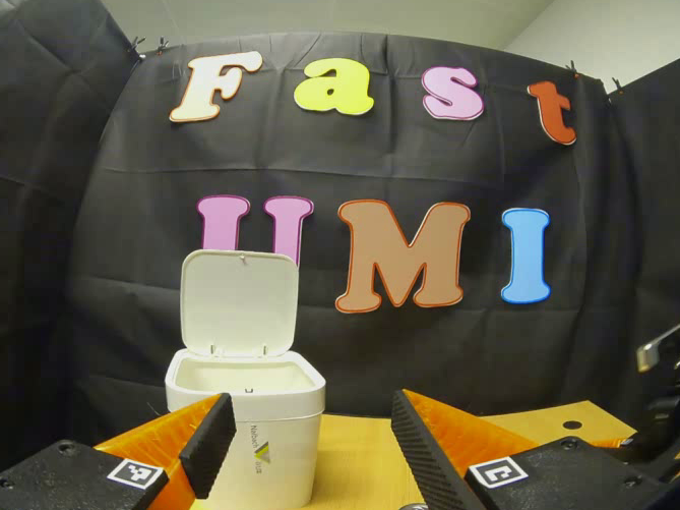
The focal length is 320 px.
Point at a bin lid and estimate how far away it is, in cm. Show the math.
Pixel: (238, 283)
Edge pixels: (180, 300), (296, 309)
Apparent span = √((296 - 180)² + (309 - 300)²) = 116 px
Actual span ≈ 19.0 cm
Depth = focal length × actual span / apparent span = 320 × 19.0 / 116 = 52.4 cm
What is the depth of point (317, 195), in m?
0.791
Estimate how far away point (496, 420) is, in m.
0.624
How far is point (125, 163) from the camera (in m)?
0.829
